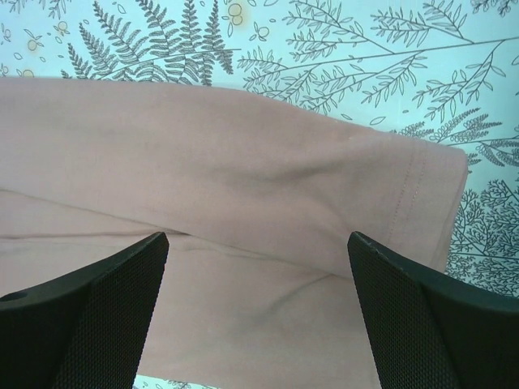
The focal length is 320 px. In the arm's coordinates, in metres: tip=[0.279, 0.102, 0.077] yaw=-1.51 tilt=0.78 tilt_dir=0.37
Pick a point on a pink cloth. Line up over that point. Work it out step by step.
Pink cloth: pixel (258, 185)
Going straight down, the gripper lands at: (286, 214)
Error right in the image ≈ -0.019 m
Error up in the image ≈ 0.018 m
Image right, in the arm's axes = (cos(yaw), sin(yaw)) = (cos(-1.51), sin(-1.51)) = (0.061, -0.998)
Image up, in the arm's axes = (-sin(yaw), cos(yaw)) = (0.998, 0.061)
Move = error right * image right + error up * image up = -0.019 * (0.061, -0.998) + 0.018 * (0.998, 0.061) = (0.017, 0.020) m
Goal = tip + move = (0.279, 0.102) + (0.017, 0.020) = (0.296, 0.122) m
Distance to move = sqrt(0.017^2 + 0.020^2) = 0.026 m
Lined up to begin with (within 0.02 m)? 0.026 >= 0.02, so no
